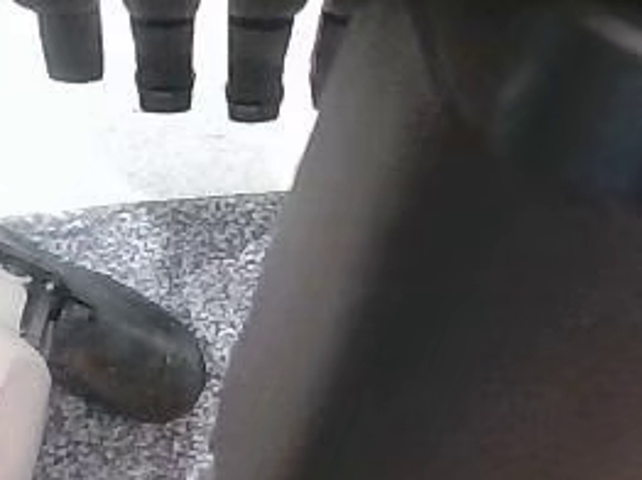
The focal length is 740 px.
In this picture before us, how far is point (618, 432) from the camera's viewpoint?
6.9 cm

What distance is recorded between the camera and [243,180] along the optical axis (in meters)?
0.498

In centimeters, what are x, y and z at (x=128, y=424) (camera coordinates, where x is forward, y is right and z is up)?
(47.6, -12.4, -11.8)

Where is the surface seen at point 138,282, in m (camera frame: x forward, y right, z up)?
(0.478, -0.120, -0.028)

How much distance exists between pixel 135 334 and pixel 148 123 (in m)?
0.139

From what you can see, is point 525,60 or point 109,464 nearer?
point 525,60

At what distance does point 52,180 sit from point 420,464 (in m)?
0.434

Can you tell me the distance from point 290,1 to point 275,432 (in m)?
0.106

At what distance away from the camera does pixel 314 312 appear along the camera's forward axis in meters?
0.075

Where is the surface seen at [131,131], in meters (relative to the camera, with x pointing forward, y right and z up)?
(0.476, -0.127, 0.072)

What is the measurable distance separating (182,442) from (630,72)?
1.532 ft

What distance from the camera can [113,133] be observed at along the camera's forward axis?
472 millimetres

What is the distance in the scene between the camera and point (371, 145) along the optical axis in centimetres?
6.7

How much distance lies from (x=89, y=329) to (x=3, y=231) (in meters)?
0.090

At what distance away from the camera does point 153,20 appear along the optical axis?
0.176 m

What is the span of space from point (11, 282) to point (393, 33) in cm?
39.4

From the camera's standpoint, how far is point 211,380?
19.35 inches

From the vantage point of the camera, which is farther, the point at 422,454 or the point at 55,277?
the point at 55,277

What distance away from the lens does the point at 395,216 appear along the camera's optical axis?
0.064 metres

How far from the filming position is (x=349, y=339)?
0.070 meters

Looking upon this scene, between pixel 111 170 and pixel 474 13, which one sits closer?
pixel 474 13
